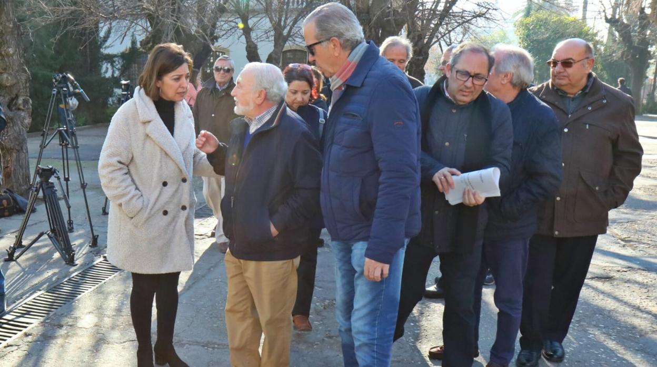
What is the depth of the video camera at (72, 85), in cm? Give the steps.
Opposite edges: (53, 86), (89, 100)
Actual size ≈ 38.3 cm
Size in pixels = √((89 − 53)² + (100 − 86)²) = 39 px
Focal length ≈ 600 px
Distance from the camera = focal length × actual size ÷ size in pixels = 600 × 38.3 ÷ 39 = 589.2 cm
